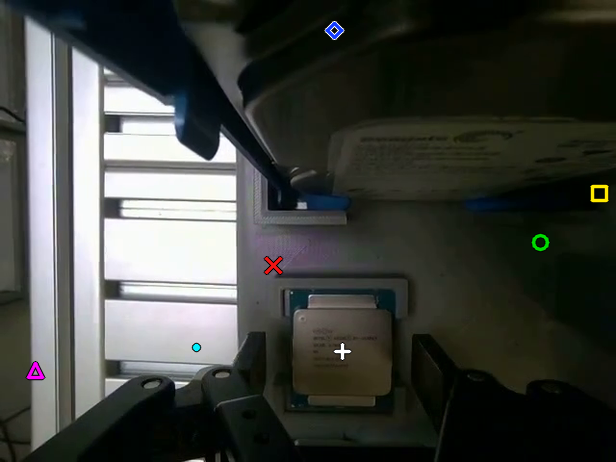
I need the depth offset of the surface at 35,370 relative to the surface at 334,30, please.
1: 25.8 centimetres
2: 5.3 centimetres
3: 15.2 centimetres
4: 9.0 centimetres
3

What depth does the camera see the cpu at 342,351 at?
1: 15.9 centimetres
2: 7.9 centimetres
1

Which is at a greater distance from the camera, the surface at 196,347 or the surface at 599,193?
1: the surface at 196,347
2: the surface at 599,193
1

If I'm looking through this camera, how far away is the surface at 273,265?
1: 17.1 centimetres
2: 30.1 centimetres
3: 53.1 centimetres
1

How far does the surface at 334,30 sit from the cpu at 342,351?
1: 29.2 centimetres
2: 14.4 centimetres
2

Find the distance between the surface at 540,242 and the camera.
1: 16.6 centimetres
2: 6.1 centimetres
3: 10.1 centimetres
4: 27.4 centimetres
1

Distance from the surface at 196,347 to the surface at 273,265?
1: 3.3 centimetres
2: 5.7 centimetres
2

